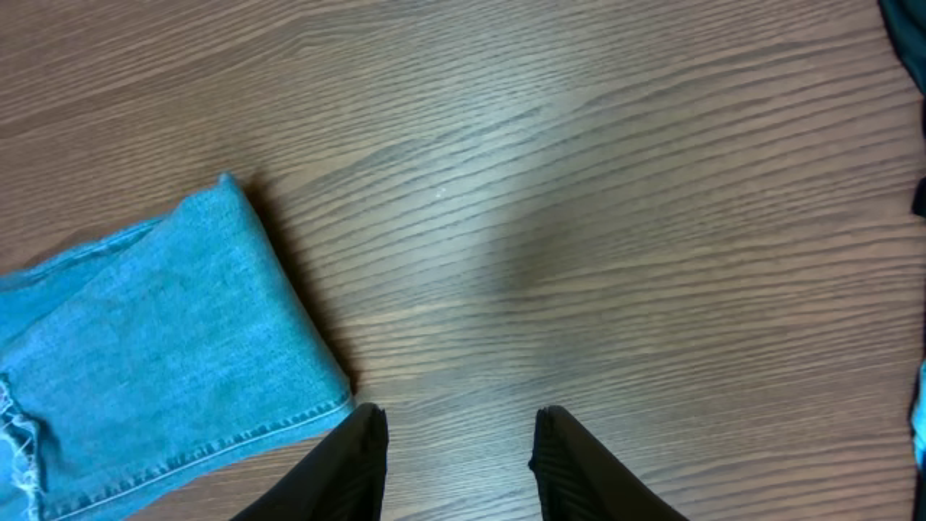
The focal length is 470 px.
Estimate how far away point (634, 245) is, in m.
0.332
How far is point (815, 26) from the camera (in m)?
0.298
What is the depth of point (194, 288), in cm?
33.9
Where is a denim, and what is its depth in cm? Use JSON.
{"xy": [171, 375], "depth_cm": 36.2}
